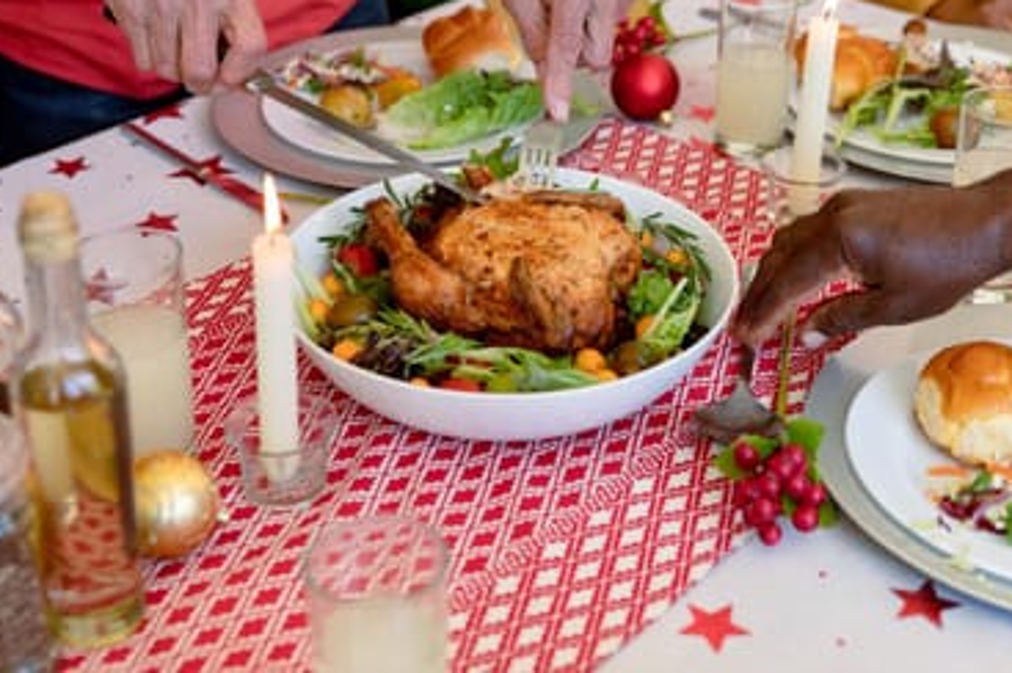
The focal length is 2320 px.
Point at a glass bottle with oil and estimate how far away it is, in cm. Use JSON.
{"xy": [75, 439], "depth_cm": 121.8}
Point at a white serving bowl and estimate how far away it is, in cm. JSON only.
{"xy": [519, 406], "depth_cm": 139.2}
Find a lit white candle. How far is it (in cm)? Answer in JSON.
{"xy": [274, 329], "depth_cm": 133.1}
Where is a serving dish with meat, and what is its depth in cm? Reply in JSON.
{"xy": [508, 302], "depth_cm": 147.5}
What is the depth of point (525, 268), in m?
1.460
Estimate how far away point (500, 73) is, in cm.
193.3
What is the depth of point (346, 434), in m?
1.468
